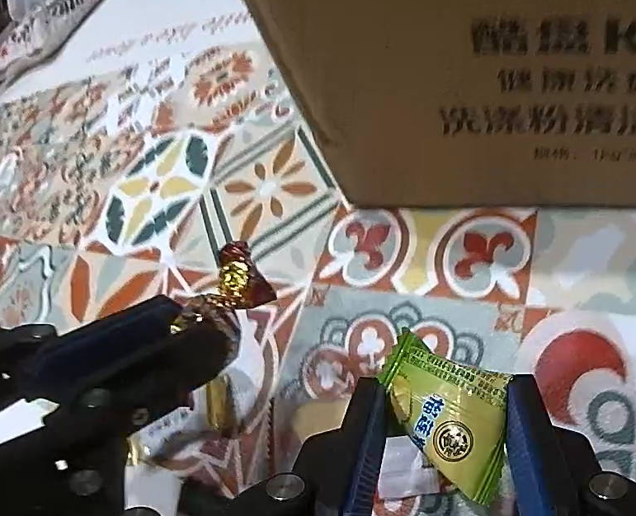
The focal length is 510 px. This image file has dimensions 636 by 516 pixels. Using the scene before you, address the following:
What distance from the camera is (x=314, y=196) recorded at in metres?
0.253

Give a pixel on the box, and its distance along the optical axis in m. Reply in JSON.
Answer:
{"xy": [571, 41], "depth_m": 0.121}

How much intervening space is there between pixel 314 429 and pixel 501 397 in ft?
0.323

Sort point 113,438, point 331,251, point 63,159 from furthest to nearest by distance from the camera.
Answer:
point 63,159, point 331,251, point 113,438

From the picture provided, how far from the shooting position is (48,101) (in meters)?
0.510

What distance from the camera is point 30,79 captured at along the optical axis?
1.989ft

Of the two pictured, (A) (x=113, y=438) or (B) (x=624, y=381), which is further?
(B) (x=624, y=381)

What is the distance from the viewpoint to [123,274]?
0.283m

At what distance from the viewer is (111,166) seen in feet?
1.164

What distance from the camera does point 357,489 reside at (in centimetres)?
8.1

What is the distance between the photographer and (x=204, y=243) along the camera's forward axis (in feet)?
0.879

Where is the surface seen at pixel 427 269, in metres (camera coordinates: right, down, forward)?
(0.045, 0.005, 0.206)

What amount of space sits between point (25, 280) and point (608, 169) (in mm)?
368

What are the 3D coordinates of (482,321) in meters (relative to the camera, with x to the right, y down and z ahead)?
(0.062, 0.025, 0.184)

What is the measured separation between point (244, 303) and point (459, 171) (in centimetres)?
9.5

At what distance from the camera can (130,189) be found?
326 millimetres

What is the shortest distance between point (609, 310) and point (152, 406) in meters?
0.158
